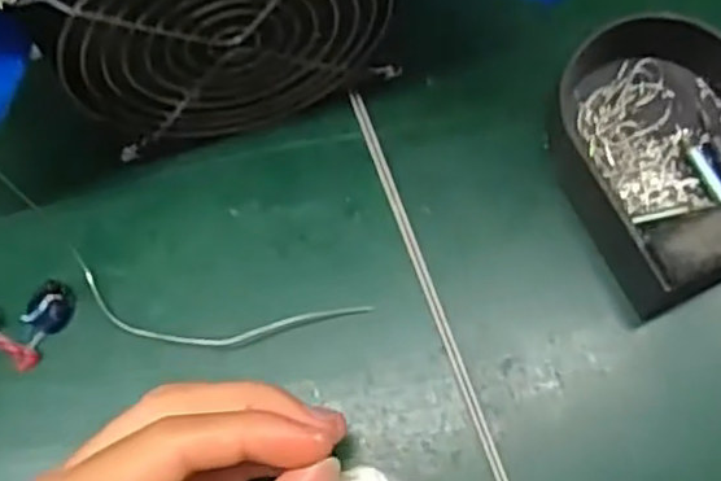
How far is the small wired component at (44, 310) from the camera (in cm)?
33.0
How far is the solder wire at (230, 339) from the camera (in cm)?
32.8
